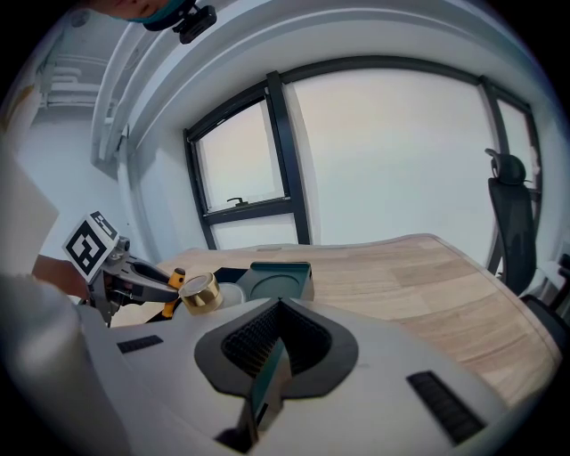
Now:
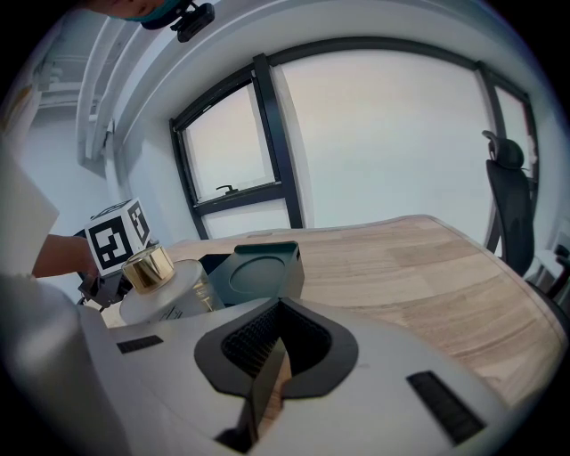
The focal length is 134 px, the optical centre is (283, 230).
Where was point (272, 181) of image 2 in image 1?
[282, 196]
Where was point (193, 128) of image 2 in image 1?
[207, 140]
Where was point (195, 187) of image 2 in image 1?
[206, 197]
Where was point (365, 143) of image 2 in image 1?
[372, 162]
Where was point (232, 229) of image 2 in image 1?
[241, 241]
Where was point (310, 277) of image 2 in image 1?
[318, 294]
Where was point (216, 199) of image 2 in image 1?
[226, 210]
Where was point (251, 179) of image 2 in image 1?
[261, 193]
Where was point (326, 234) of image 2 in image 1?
[333, 252]
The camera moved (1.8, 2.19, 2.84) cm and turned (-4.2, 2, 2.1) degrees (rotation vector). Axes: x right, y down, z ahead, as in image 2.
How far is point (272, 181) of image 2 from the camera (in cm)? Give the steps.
Same point in image 1: (282, 196)
Lens distortion: small
Corrected for the turn = (282, 196) rotated by (4.2, -2, -2.1) degrees = (276, 185)
Parallax in x = 276 - 272 = 4 px, too small to triangulate
Depth by eye ≈ 80.4 cm
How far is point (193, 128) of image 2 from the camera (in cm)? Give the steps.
Same point in image 1: (207, 140)
Lens distortion: too large to triangulate
Depth by eye ≈ 80.2 cm
